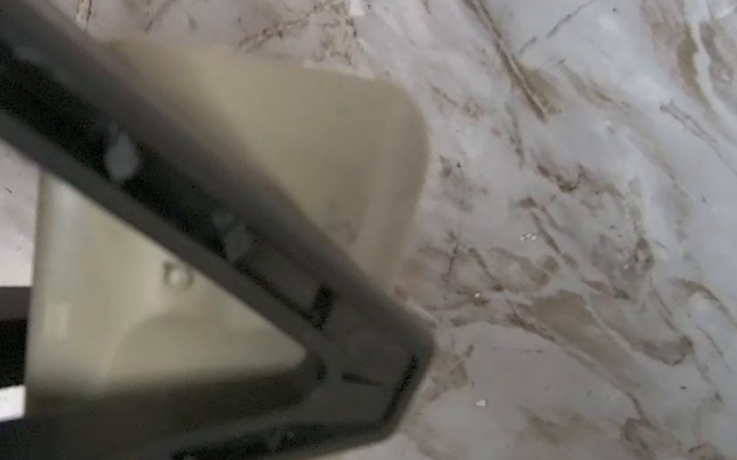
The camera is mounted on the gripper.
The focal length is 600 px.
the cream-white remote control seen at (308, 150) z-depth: 7.1 cm.
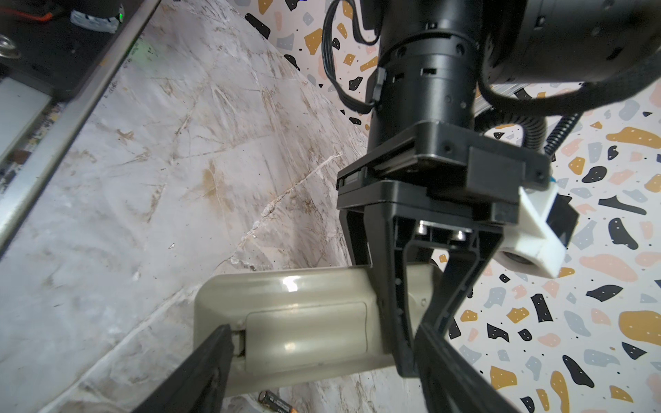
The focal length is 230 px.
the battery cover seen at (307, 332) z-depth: 10.3 cm.
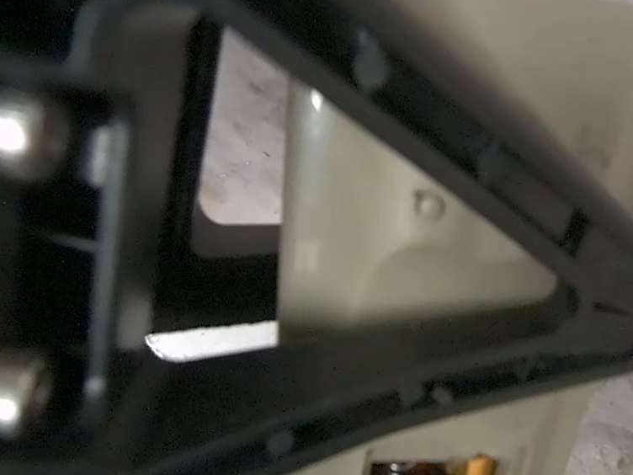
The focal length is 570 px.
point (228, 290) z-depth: 9.1 cm.
